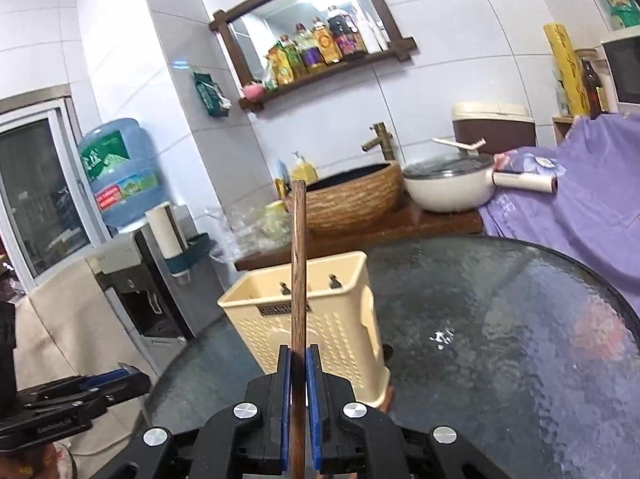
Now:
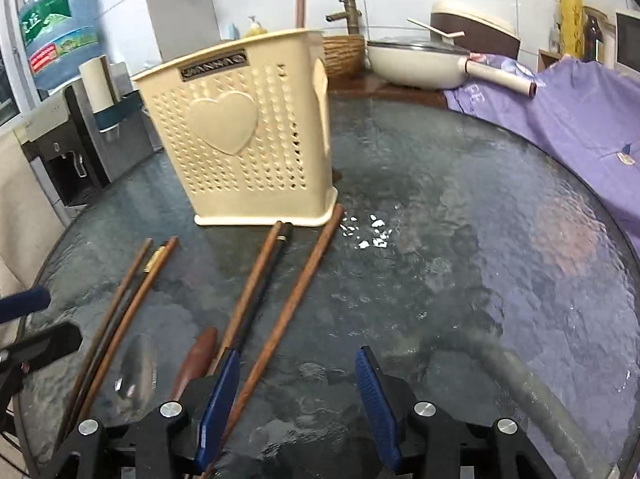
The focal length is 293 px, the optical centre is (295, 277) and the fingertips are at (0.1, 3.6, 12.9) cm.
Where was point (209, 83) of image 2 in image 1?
[282, 320]
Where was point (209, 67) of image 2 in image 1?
[282, 310]
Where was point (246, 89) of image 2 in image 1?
[311, 326]
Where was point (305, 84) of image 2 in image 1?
[354, 323]
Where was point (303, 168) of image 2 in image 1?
[359, 374]
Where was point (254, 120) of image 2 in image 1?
[320, 346]
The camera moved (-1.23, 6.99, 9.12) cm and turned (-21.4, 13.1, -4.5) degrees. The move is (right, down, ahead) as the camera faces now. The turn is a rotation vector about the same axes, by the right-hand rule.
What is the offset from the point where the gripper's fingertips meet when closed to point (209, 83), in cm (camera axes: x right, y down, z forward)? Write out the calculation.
In image 1: (282, 320)
Lens distortion: too large to triangulate
Depth by eye: about 16.1 cm
Right of the camera: about -5.8 cm
Down from the camera: about -13.2 cm
Offset = (right, down, depth) - fingertips = (-5.8, -13.2, 16.1) - (0.1, 3.6, 12.9) = (-5.9, -16.8, 3.2) cm
Is that point where the fingertips would close? no
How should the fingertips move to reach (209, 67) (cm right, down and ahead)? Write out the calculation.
In image 1: (282, 310)
Lens distortion: too large to triangulate
Depth by eye: about 15.1 cm
Right of the camera: about -5.7 cm
Down from the camera: about -13.9 cm
Offset = (right, down, depth) - fingertips = (-5.7, -13.9, 15.1) - (0.1, 3.6, 12.9) = (-5.8, -17.5, 2.2) cm
Is that point where the fingertips would close? no
